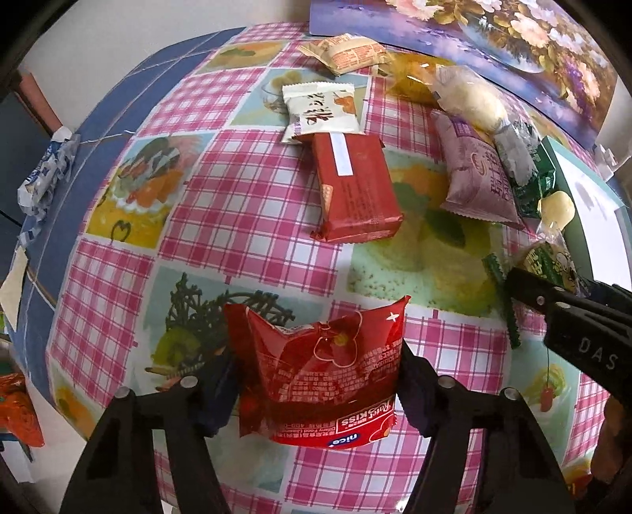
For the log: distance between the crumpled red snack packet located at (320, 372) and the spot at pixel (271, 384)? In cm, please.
1.9 cm.

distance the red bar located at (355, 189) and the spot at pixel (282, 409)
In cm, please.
10.8 cm.

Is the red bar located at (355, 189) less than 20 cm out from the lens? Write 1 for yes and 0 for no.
1

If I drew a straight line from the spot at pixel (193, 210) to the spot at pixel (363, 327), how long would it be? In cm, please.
13.7 cm.

